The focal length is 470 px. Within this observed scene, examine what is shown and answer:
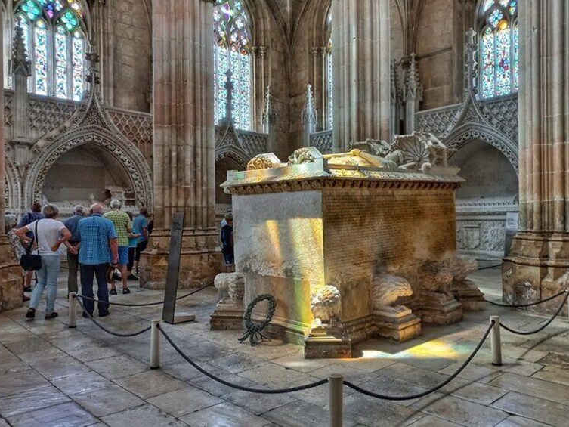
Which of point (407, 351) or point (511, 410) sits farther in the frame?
point (407, 351)

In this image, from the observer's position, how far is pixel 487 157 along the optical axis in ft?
49.6

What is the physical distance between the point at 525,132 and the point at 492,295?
105 inches

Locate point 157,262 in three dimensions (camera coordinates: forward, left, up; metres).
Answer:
(8.85, 2.38, -0.92)

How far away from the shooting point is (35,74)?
15.1 m

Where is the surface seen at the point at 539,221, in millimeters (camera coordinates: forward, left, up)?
(6434, -3572, -116)

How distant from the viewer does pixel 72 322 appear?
553 centimetres

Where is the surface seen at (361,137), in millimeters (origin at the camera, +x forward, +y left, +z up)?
(9169, -1520, 1488)

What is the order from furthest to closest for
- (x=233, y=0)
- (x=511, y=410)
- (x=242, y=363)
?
1. (x=233, y=0)
2. (x=242, y=363)
3. (x=511, y=410)

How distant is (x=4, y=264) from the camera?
6.84m

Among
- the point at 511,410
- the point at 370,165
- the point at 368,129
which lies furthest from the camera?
the point at 368,129

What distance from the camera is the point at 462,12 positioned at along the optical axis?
16071 mm

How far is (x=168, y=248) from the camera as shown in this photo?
897cm

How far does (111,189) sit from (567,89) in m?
12.5

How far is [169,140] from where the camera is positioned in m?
9.14

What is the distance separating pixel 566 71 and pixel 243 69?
49.5 feet

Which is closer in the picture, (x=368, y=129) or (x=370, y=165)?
(x=370, y=165)

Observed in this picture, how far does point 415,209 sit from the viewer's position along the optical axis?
5.64 m

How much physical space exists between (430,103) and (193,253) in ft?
36.7

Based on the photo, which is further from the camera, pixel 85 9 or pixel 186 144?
pixel 85 9

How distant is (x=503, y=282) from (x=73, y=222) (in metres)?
6.31

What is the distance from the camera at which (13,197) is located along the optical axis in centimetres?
1223

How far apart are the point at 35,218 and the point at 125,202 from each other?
6.86 m
